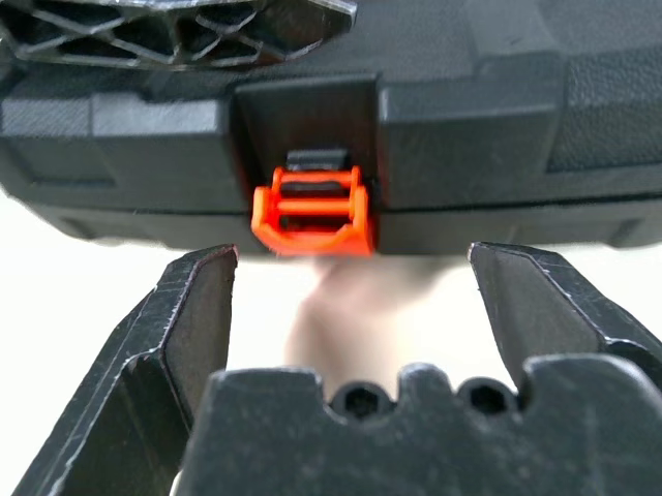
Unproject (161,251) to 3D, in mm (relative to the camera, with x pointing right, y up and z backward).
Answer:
(-59, -2, -146)

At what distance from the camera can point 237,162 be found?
3.91 inches

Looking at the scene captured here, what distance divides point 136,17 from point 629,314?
0.098 meters

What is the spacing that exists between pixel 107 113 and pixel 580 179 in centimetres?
11.3

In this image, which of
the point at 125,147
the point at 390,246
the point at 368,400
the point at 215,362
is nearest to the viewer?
the point at 368,400

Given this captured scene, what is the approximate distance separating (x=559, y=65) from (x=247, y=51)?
2.56 inches

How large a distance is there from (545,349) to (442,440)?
0.036 m

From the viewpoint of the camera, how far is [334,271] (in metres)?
0.133

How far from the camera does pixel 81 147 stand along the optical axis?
103mm

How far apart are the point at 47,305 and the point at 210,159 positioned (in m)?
0.090

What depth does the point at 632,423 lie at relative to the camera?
4.6 cm

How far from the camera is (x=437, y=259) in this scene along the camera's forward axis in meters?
0.129

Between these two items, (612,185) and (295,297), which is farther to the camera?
(295,297)

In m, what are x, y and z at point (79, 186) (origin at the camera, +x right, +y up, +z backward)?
(-0.070, 0.017, -0.114)

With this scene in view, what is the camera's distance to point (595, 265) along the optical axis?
119mm

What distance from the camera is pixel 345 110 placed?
0.094 meters

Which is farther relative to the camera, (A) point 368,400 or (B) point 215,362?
(B) point 215,362

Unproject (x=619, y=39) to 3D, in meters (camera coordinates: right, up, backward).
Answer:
(0.062, 0.043, -0.086)

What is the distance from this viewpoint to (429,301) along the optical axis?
123 millimetres

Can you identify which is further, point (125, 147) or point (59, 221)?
point (59, 221)

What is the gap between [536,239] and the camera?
0.115 metres

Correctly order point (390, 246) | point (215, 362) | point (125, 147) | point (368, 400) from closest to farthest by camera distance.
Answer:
point (368, 400)
point (215, 362)
point (125, 147)
point (390, 246)

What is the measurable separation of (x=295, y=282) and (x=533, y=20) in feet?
0.311
